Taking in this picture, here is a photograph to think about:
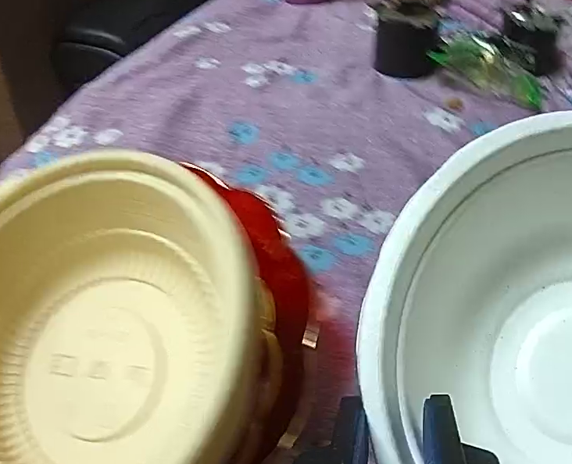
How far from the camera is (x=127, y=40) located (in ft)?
3.90

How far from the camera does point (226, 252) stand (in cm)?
14.5

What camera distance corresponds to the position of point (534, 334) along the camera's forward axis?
0.14 meters

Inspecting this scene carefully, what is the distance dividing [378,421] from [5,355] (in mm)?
165

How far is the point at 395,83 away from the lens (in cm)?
38.9

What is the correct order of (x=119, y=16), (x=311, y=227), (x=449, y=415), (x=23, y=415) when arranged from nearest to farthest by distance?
(x=449, y=415)
(x=23, y=415)
(x=311, y=227)
(x=119, y=16)

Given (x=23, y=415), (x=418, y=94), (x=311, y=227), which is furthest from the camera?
(x=418, y=94)

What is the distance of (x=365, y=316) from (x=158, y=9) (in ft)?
4.66

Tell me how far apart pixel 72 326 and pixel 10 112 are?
1301mm

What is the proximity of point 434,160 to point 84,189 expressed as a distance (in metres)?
0.22

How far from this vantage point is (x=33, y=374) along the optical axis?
0.18 meters

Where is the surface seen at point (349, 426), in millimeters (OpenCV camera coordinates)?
(13, 43, 100)

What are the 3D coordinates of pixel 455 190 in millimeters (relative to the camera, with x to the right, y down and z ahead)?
(47, -12, 129)

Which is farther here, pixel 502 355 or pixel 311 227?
pixel 311 227

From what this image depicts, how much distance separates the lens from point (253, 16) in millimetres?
511

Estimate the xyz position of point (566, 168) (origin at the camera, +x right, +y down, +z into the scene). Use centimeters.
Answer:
(8.7, -2.2, 13.3)

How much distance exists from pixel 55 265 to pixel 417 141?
0.25m

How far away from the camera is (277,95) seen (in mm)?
379

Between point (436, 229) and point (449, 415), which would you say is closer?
point (449, 415)

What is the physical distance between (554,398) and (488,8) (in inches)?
20.32

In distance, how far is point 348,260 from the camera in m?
0.26

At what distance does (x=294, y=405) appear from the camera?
0.16m

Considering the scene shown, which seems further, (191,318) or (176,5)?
(176,5)
